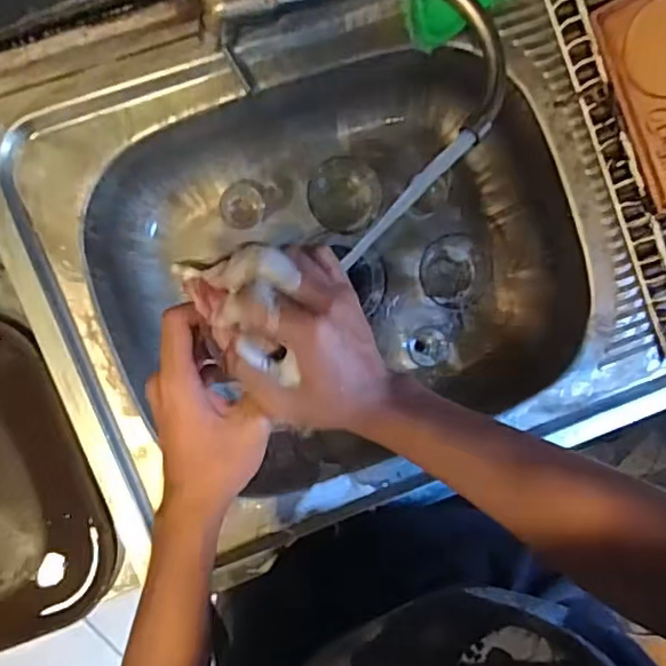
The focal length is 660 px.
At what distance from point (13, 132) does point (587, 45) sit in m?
0.534

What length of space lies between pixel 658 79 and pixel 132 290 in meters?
0.551

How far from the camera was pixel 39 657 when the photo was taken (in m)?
1.534

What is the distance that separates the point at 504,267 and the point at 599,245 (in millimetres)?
134

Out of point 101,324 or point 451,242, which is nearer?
point 101,324

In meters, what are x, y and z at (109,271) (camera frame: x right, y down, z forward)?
(-0.221, -0.059, 0.681)

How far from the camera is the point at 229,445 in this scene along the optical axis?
17.58 inches

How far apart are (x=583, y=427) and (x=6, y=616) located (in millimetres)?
581

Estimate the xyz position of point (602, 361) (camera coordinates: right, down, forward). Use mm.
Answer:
(278, 30, 657)

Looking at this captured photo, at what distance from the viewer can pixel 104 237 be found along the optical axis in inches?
26.44

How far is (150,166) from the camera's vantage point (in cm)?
70.4

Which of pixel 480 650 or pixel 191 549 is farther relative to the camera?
pixel 191 549

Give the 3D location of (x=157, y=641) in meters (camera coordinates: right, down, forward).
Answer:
(-0.107, 0.192, 0.403)

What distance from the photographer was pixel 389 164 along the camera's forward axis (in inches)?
30.42

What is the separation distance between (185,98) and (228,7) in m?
0.130

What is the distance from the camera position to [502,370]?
2.555 ft

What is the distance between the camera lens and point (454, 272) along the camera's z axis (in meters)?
0.744

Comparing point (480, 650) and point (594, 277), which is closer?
point (480, 650)

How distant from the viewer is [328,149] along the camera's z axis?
765mm

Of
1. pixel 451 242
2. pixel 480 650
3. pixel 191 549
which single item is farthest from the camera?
pixel 451 242

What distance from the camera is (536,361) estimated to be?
76.3cm

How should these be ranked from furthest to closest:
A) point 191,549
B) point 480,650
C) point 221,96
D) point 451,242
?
point 451,242, point 221,96, point 191,549, point 480,650

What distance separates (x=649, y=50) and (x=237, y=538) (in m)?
0.590
